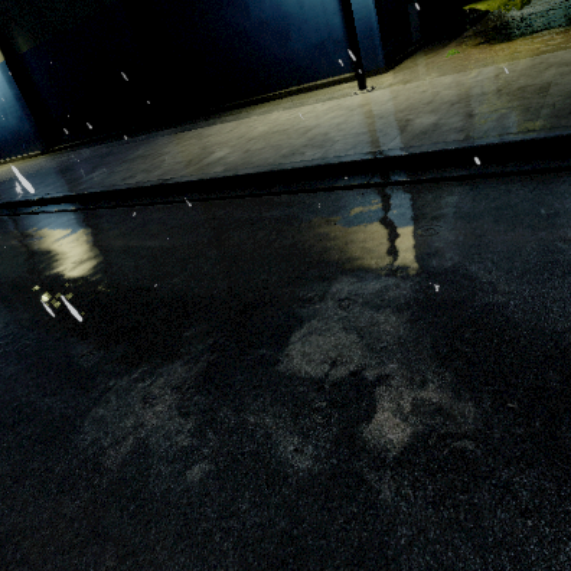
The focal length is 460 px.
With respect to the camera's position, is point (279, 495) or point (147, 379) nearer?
point (279, 495)

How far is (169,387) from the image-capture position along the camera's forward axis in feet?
12.1

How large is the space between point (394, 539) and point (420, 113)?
7373mm

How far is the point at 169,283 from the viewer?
213 inches

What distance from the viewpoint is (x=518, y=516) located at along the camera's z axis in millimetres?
2245

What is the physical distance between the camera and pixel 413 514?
2.36 m

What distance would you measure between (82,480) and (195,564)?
112 cm

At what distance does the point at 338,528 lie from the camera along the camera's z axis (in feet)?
7.84

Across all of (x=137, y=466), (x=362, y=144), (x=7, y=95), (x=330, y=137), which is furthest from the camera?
(x=7, y=95)

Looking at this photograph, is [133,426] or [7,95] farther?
[7,95]

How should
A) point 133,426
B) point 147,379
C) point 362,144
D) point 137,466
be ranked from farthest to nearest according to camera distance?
1. point 362,144
2. point 147,379
3. point 133,426
4. point 137,466

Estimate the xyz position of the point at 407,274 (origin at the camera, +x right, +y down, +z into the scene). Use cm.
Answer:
(107, -11, 422)

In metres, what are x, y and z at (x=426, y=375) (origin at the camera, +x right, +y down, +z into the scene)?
(0.89, 0.57, 3.12)

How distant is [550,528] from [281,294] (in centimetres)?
277

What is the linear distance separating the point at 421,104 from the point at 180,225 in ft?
16.5

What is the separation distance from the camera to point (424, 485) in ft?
8.13

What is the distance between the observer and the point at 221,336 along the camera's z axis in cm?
413

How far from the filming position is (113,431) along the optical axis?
11.2 feet

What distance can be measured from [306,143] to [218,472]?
6848 mm

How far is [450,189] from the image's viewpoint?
5.58 meters

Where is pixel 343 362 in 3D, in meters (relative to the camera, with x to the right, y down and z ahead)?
(0.41, 0.55, 3.43)

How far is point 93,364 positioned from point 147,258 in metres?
2.32

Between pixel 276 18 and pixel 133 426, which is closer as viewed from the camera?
pixel 133 426
